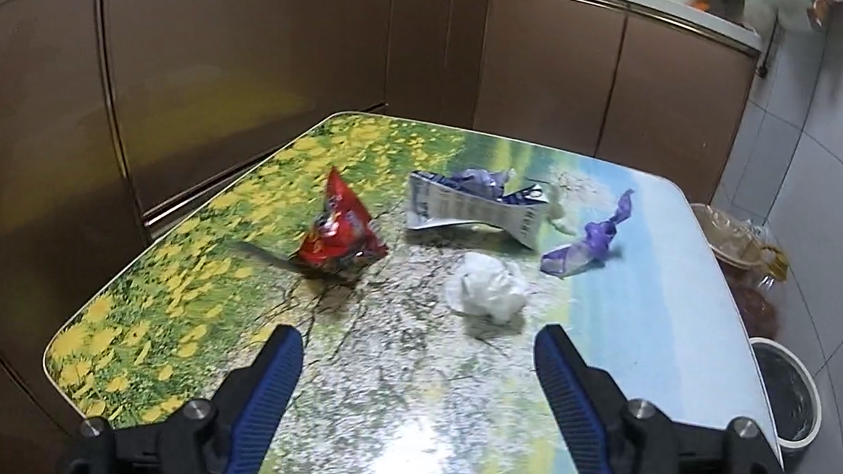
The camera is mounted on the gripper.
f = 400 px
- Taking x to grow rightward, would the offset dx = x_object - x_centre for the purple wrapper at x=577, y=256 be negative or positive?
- Positive
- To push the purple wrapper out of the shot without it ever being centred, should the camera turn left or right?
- Left
